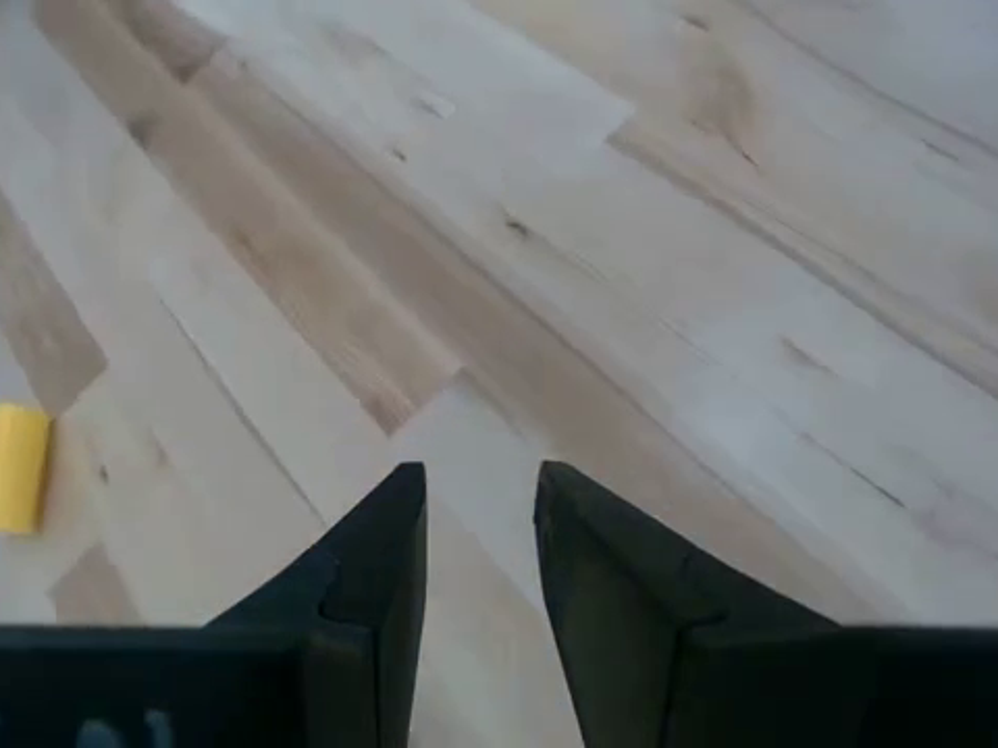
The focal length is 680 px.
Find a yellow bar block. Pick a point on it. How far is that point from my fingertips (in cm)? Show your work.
Where the fingertips would meet: pixel (486, 494), depth ~ 10.9 cm
Yellow bar block: pixel (5, 491), depth ~ 32.6 cm
Ahead = object depth - fingertip depth = 32.6 - 10.9 = 21.7 cm
Right of the fingertips ~ -21.3 cm
Down from the fingertips ~ 3.6 cm
Total distance = sqrt(ahead**2 + right**2 + down**2) = sqrt(21.7**2 + (-21.3)**2 + 3.6**2) = 30.6 cm
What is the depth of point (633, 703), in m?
0.07
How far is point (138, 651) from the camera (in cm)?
3.5
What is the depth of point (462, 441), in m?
0.27
